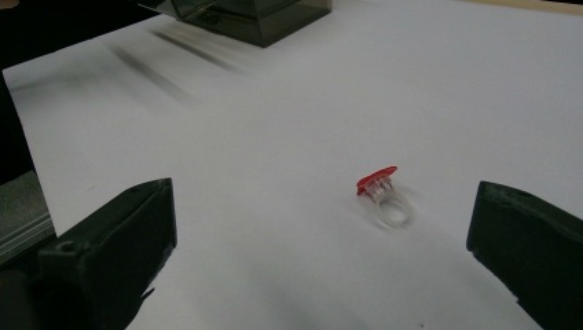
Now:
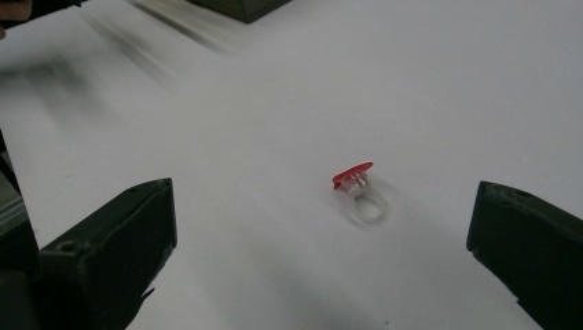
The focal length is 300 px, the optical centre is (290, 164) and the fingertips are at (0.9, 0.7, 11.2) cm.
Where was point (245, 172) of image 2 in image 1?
[266, 180]
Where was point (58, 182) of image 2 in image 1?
[82, 193]
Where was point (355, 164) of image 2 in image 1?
[379, 168]
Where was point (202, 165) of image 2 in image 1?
[223, 174]
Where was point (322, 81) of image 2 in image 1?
[339, 96]
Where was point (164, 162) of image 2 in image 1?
[186, 172]
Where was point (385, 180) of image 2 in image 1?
[407, 185]
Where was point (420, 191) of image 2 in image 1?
[444, 195]
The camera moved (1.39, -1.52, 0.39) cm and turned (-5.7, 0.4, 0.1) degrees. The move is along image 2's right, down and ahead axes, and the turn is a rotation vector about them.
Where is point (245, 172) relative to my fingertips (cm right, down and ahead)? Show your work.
Match in image 1: (266, 180)
Lens distortion: small
With the camera's turn undone = (266, 180) rotated by (5.7, -0.4, -0.1) degrees = (264, 150)
Disparity in y = 150 - 172 = -22 px
Pixels from centre = 150 - 164 = -14 px
Depth = (focal length * move down - pixels from centre * move ahead) / disparity = (300 * (-1.52) - (-14) * 0.39) / (-22) = (-456 - (-5.46)) / (-22) = -450.54 / (-22) = 20.5 cm
Right of the camera = (x - centre x) * depth / focal length = (245 - 290) * 20.5 / 300 = -3.1 cm
Down from the camera = (y - centre y) * depth / focal length = (172 - 164) * 20.5 / 300 = 0.5 cm
Offset = (right, down, depth) - fingertips = (-3.1, 0.5, 20.5) - (0.9, 0.7, 11.2) = (-4.0, -0.2, 9.3) cm
If I closed now, would that point be between the fingertips? no
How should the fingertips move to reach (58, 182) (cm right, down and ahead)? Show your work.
Match in image 1: (82, 193)
Lens distortion: small
With the camera's turn undone = (82, 193) rotated by (5.7, -0.4, -0.1) degrees = (80, 163)
Disparity in x = 80 - 58 = 22 px
Pixels from centre = 80 - 290 = -210 px
Depth = (focal length * move right - pixels from centre * move ahead) / disparity = (300 * 1.39 - (-210) * 0.39) / 22 = (417 - (-81.9)) / 22 = 498.9 / 22 = 22.7 cm
Right of the camera: about -17.8 cm
Down from the camera: about 1.3 cm
Offset = (right, down, depth) - fingertips = (-17.8, 1.3, 22.7) - (0.9, 0.7, 11.2) = (-18.7, 0.6, 11.5) cm
If I closed now, would that point be between the fingertips? no
